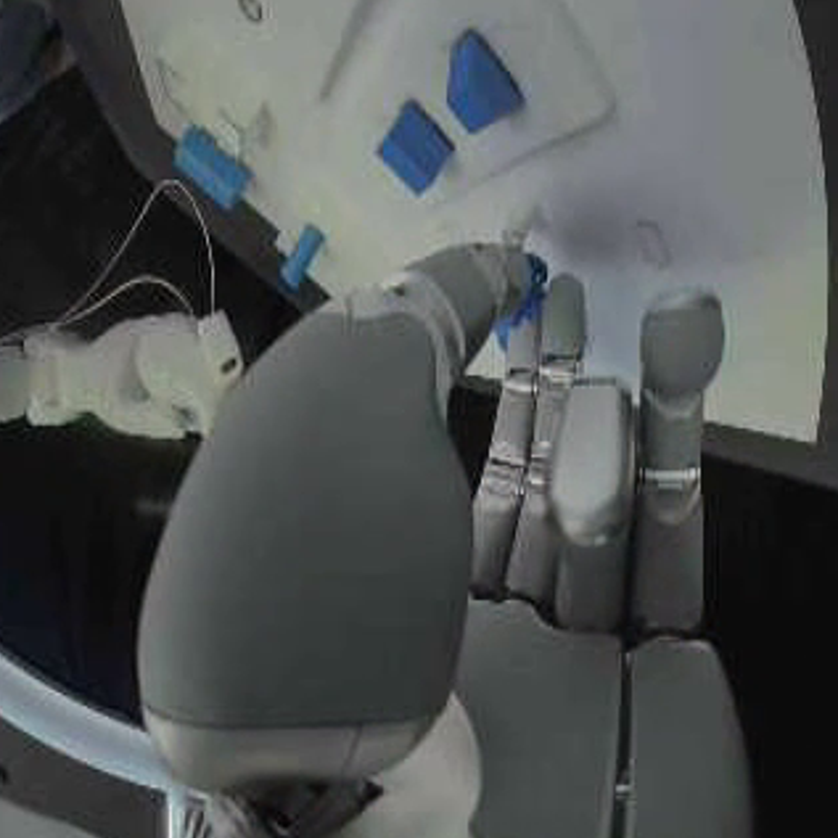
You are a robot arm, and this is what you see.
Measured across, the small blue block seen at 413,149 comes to 0.021 meters.
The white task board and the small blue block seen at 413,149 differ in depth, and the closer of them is the white task board.
